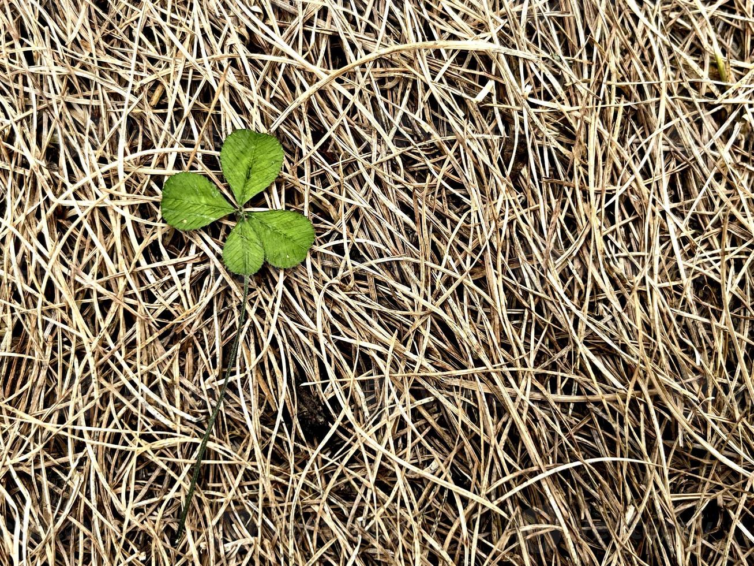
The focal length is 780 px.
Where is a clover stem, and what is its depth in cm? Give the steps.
Location: (214, 411)
Opposite edges: (176, 543), (248, 275)
Size in the image = sqrt((248 - 176)^2 + (543 - 275)^2) = 278 px
True size ≈ 6.2 cm
Depth = focal length * true size / size in the image = 780 * 6.2 / 278 = 17.4 cm
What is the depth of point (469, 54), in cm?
18.5
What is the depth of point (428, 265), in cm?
18.1
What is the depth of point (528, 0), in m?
0.18
